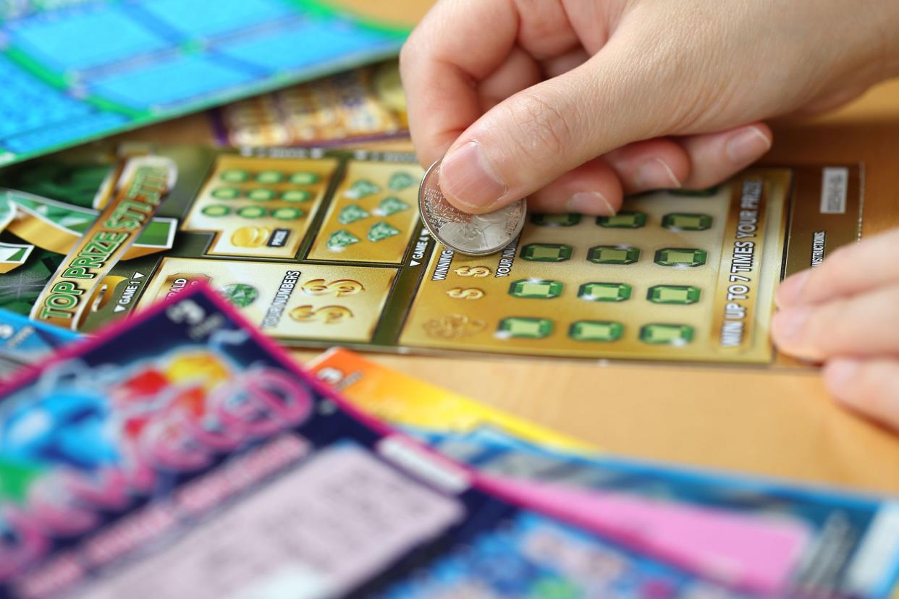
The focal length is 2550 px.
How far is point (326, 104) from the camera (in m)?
0.578
